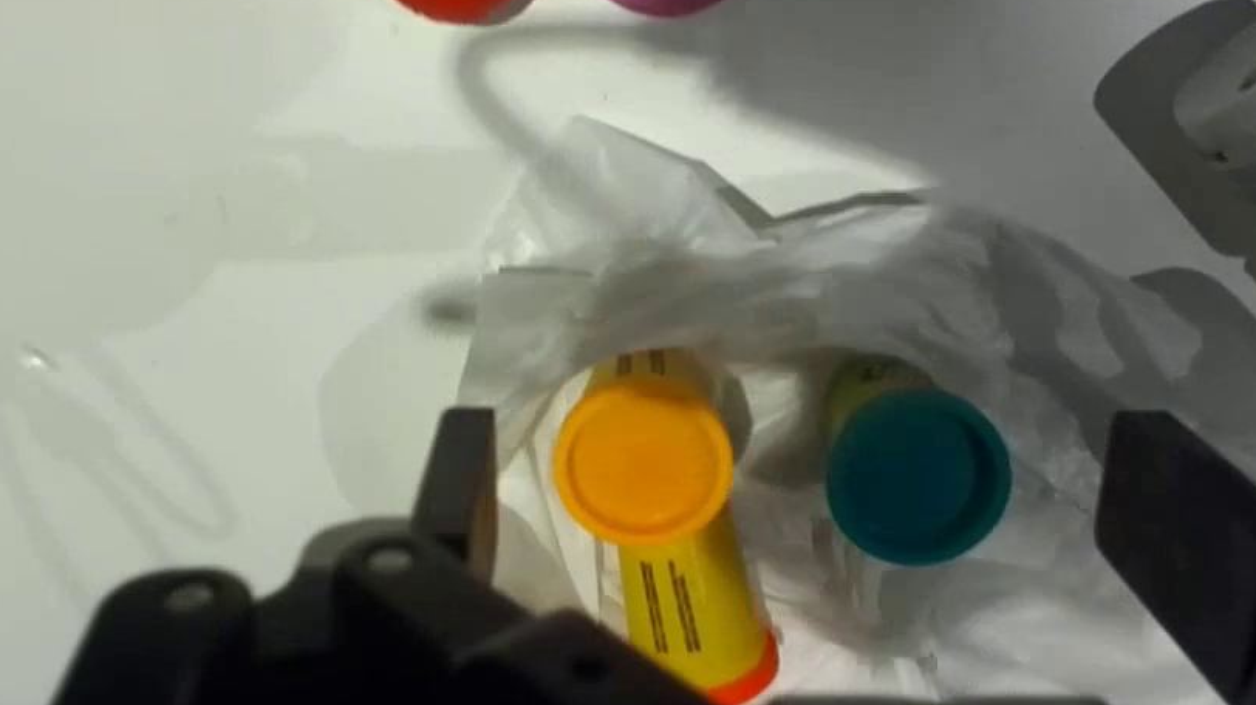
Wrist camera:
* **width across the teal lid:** 4.9 cm
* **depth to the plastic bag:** 33.0 cm
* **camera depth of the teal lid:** 31.6 cm
